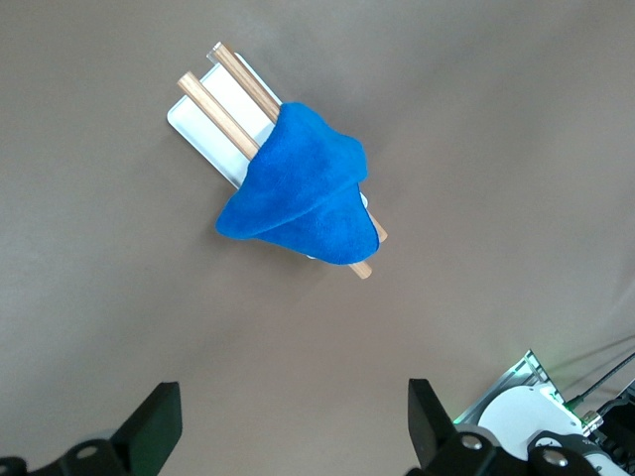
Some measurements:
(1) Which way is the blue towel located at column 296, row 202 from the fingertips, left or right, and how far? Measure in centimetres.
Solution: 1.1 centimetres to the left
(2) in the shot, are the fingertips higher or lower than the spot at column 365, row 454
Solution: Higher
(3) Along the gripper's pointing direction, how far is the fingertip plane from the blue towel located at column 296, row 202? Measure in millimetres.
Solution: Roughly 170 millimetres
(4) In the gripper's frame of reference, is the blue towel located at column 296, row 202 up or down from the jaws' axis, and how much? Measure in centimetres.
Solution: 8.1 centimetres up
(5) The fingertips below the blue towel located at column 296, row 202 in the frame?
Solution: Yes
